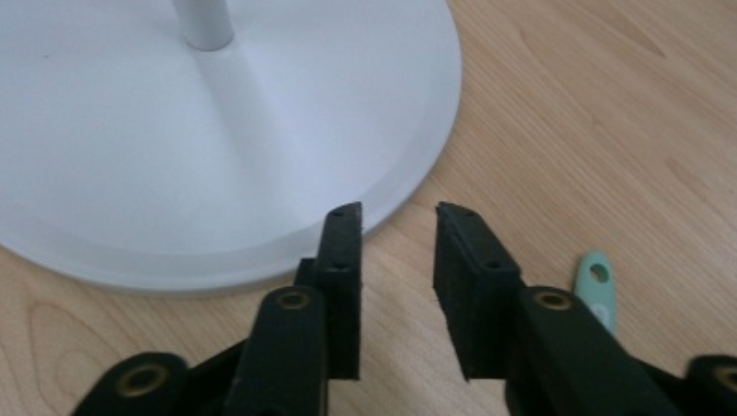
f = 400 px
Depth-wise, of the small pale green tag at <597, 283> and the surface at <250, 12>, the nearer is the small pale green tag at <597, 283>.
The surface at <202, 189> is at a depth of 5.5 in.
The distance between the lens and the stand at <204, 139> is 5.7 in.
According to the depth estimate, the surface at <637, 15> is 8.3 in from the camera.
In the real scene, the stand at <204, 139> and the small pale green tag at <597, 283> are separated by 6.0 in, point to point.
